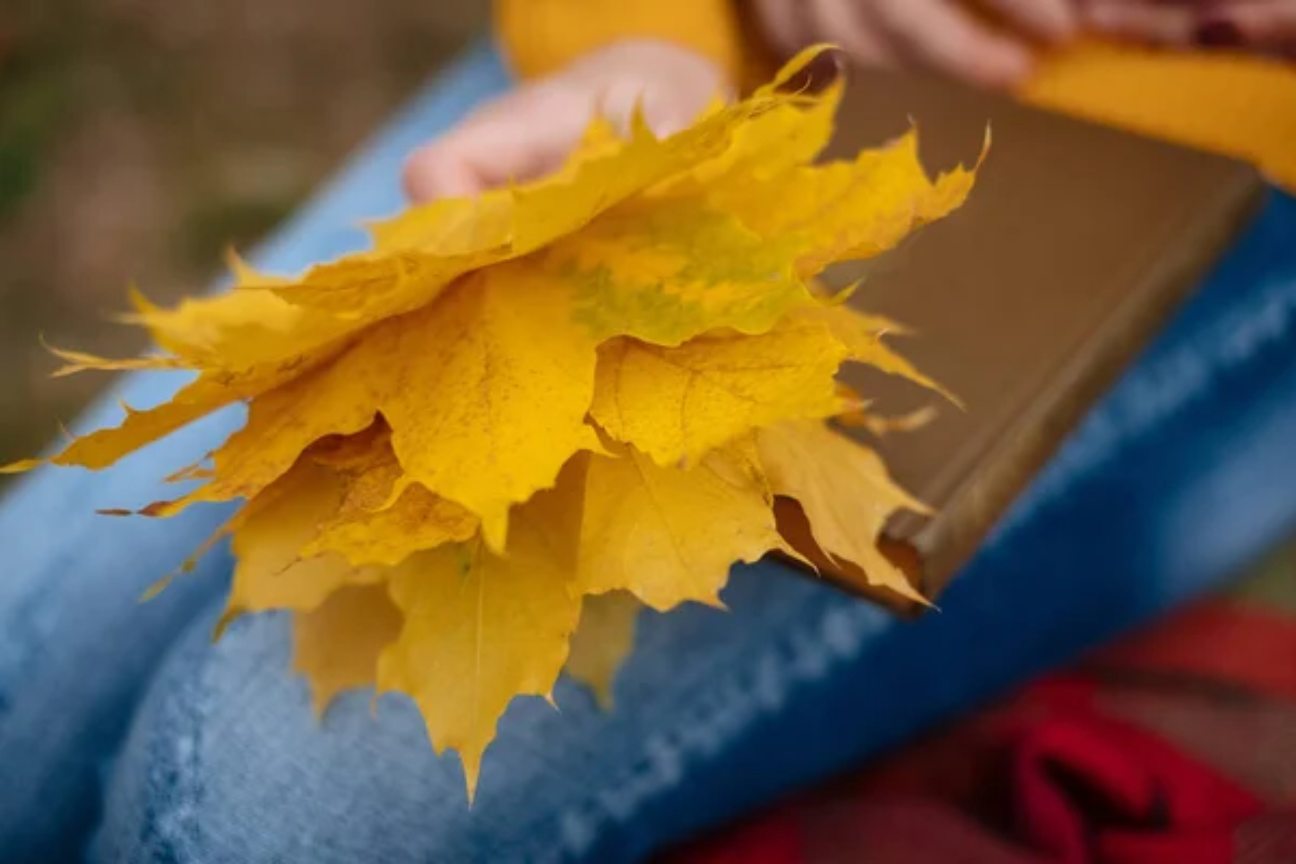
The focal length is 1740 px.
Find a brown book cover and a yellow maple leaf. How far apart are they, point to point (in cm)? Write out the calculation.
Brown book cover: at (1022, 294), depth ≈ 53.9 cm
Yellow maple leaf: at (484, 627), depth ≈ 43.4 cm
Difference in the image plane ≈ 18.1 cm
Depth difference = 53.9 - 43.4 = 10.5 cm
Straight-line distance = sqrt(difference in the image plane^2 + depth difference^2) = sqrt(18.1^2 + 10.5^2) = 20.9 cm
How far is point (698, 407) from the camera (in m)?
0.416
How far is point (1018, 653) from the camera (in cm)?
62.9
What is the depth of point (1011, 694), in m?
0.631
